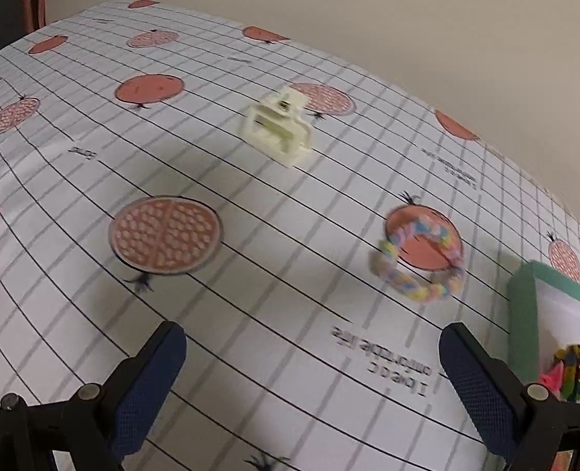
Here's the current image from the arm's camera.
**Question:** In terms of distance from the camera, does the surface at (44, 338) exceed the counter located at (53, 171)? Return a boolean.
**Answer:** False

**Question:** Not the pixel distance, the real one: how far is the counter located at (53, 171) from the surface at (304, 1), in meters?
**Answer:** 0.398 meters.

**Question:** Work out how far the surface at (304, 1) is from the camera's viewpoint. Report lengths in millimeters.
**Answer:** 374 millimeters.

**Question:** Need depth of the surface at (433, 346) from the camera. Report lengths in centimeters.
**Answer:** 17.7 centimeters.

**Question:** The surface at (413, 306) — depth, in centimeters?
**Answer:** 19.1 centimeters.

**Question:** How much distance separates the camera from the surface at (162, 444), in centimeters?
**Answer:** 12.1 centimeters.

